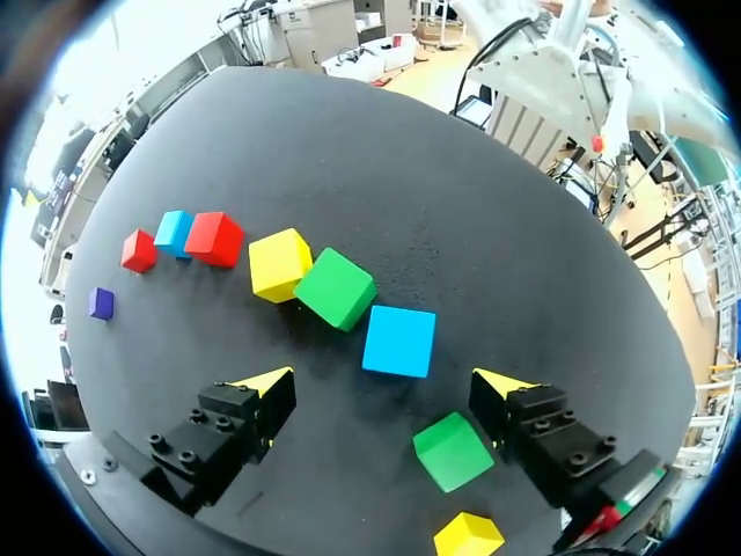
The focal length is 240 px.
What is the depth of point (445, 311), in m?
0.14
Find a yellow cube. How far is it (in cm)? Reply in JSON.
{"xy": [281, 261], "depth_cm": 12.0}
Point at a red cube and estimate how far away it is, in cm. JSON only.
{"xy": [214, 240], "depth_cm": 12.8}
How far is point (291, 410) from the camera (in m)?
0.10
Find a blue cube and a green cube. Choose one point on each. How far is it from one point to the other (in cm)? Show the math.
Blue cube: pixel (400, 333), depth ≈ 11.0 cm
Green cube: pixel (338, 290), depth ≈ 11.6 cm
Gap in the image plane ≈ 3.5 cm
Depth gap = 11.6 - 11.0 = 0.6 cm
Total distance = √(gap in the image plane² + depth gap²) = √(3.5² + 0.6²) = 3.6 cm
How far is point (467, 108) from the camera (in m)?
0.74
